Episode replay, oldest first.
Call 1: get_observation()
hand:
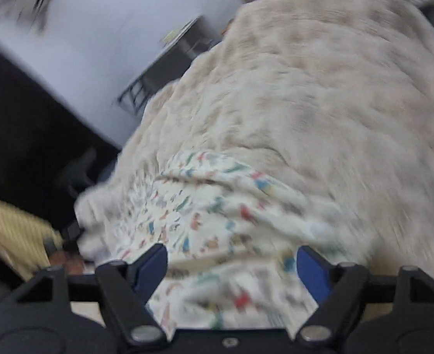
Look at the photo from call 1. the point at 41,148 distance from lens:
204 cm.
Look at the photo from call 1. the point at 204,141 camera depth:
54 cm.
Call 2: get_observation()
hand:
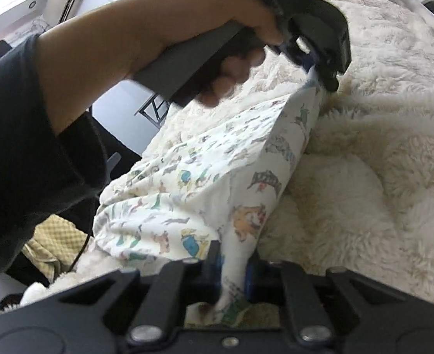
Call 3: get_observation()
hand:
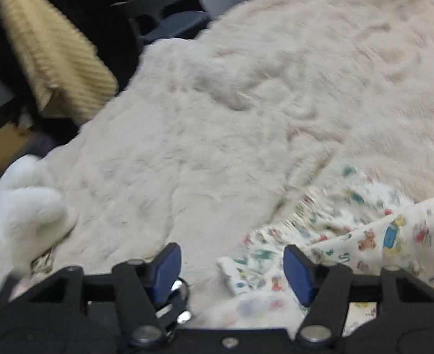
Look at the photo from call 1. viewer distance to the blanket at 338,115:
32 cm.
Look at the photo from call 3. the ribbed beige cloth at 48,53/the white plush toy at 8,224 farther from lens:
The ribbed beige cloth.
